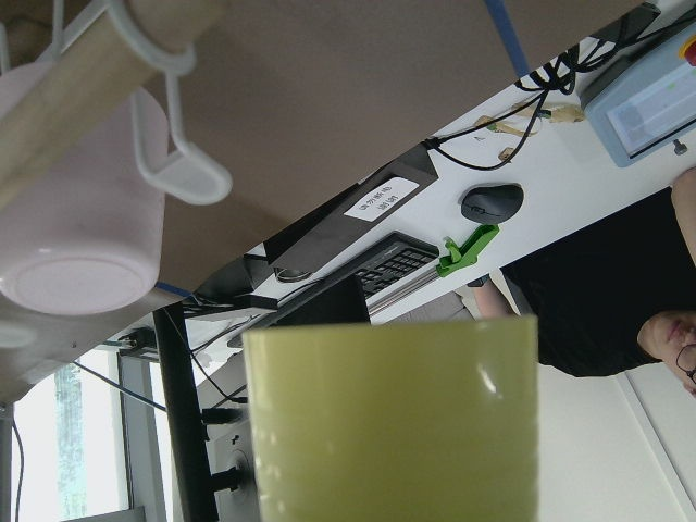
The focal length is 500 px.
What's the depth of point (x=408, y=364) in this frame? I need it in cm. Roughly 9.2 cm.
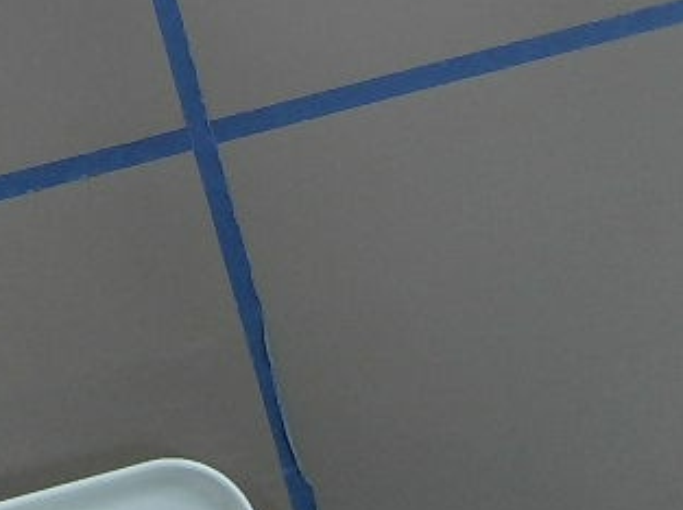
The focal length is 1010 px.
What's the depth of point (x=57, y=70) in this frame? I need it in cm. Roughly 39.9 cm.
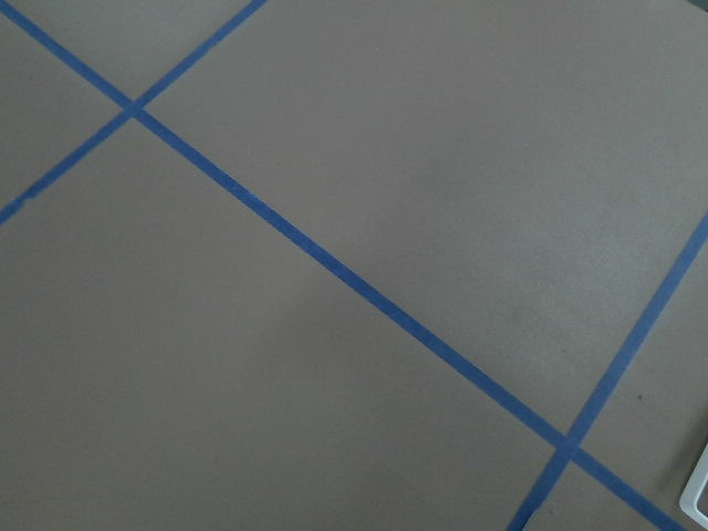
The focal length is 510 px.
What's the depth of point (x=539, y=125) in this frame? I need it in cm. Roughly 40.4 cm.
